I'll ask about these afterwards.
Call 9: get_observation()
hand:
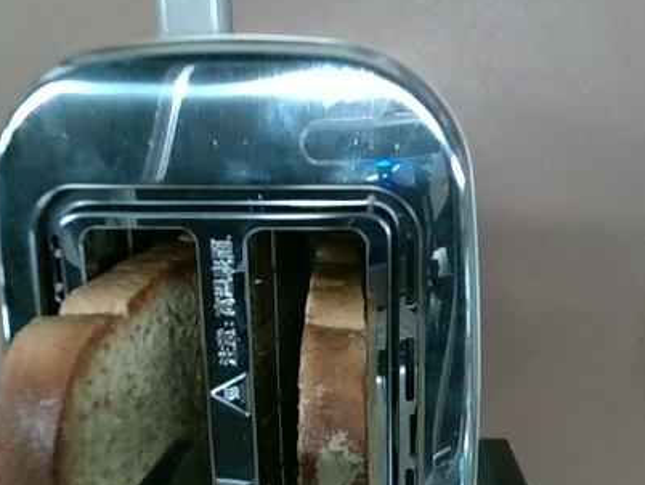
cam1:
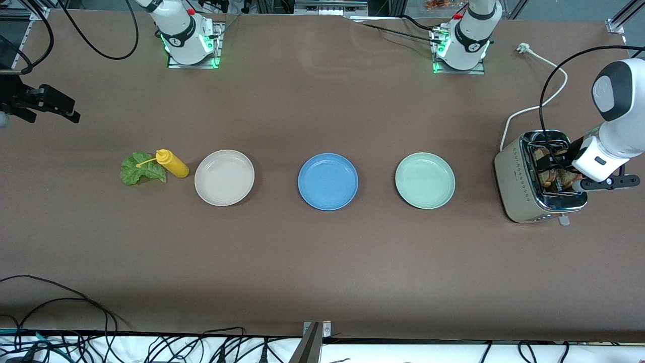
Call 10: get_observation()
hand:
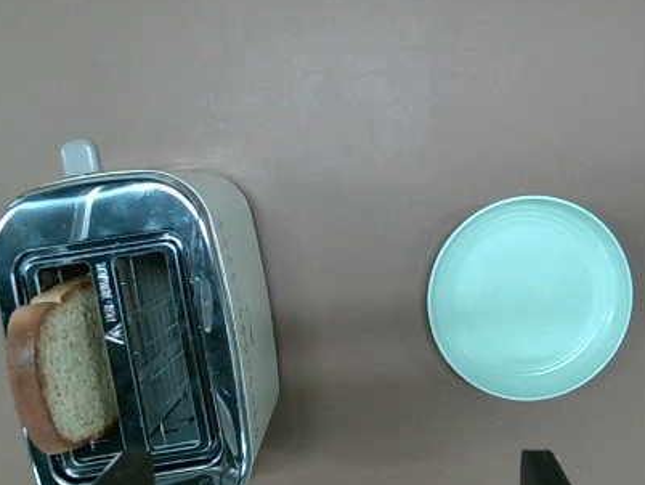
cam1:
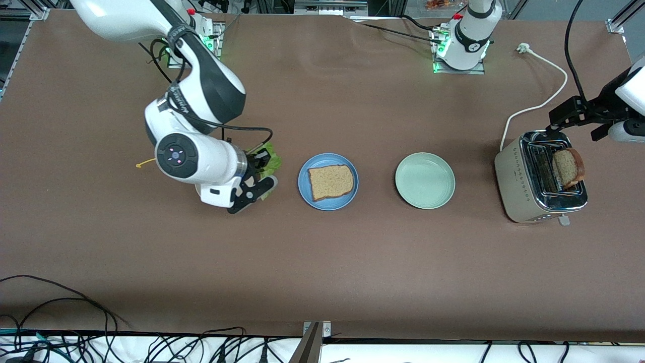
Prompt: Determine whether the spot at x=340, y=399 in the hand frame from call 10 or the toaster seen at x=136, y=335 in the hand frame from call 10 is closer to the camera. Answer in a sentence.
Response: In the comparison between the spot at x=340, y=399 in the hand frame from call 10 and the toaster seen at x=136, y=335 in the hand frame from call 10, the closer to the camera is the toaster seen at x=136, y=335 in the hand frame from call 10.

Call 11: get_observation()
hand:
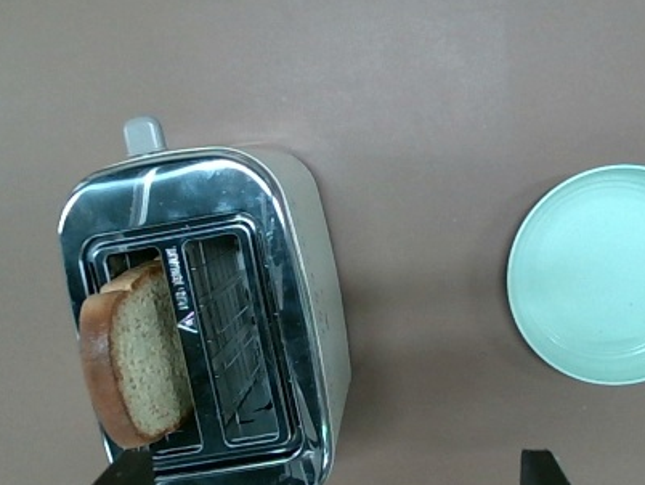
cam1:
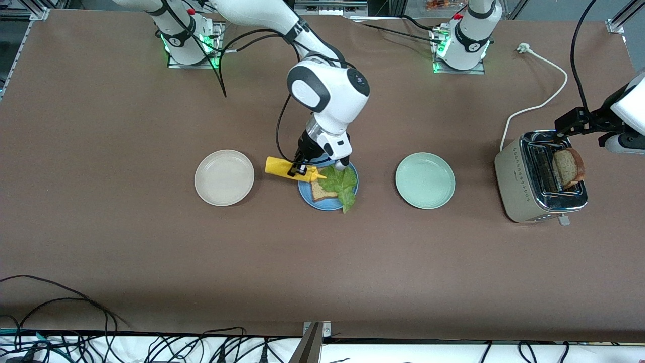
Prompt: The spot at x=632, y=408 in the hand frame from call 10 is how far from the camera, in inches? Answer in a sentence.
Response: The camera is separated from the spot at x=632, y=408 in the hand frame from call 10 by 24 inches.

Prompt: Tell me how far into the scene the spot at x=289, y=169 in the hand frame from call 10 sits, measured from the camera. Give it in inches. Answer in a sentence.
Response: Along the camera's viewing axis, the spot at x=289, y=169 in the hand frame from call 10 is 24 inches out.

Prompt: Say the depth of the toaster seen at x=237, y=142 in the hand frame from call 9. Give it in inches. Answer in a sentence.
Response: Relative to the camera, the toaster seen at x=237, y=142 in the hand frame from call 9 sits at a depth of 7 inches.

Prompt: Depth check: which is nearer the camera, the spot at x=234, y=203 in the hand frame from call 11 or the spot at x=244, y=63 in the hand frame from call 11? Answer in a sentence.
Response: Of the spot at x=234, y=203 in the hand frame from call 11 and the spot at x=244, y=63 in the hand frame from call 11, the camera is closer to the spot at x=234, y=203 in the hand frame from call 11.

